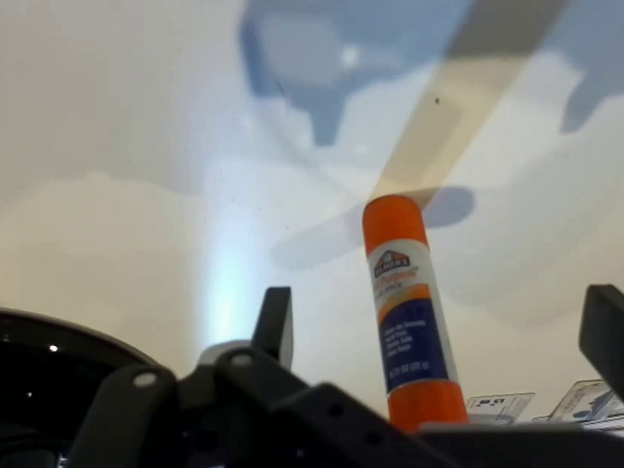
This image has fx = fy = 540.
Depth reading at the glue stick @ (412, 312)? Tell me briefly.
Around 0.196 m.
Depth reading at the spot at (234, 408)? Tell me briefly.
Around 0.110 m.
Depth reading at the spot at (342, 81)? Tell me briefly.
Around 0.188 m.
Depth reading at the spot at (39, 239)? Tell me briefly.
Around 0.245 m.
